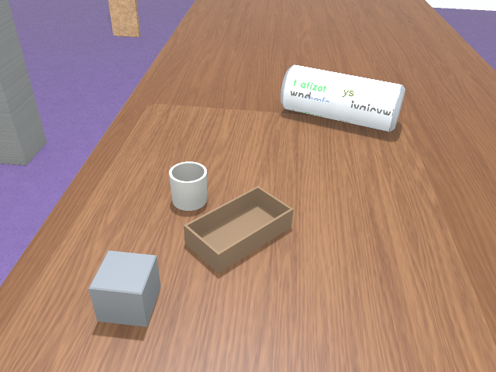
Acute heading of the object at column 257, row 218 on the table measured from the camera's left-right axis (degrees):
43
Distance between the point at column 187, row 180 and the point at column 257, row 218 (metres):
0.07
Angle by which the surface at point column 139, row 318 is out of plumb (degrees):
0
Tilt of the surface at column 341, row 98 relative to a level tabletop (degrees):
67
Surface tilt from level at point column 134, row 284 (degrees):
0
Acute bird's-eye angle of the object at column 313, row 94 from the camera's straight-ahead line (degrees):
68
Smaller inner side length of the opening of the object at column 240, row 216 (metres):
0.04
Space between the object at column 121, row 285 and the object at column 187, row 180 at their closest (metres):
0.09
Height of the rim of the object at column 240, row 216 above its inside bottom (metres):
0.02
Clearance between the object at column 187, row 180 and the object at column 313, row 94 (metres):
0.17
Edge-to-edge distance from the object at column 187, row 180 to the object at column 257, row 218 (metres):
0.03
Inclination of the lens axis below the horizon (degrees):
36
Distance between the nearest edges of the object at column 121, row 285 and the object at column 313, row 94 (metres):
0.29
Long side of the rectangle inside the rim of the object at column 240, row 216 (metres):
0.07
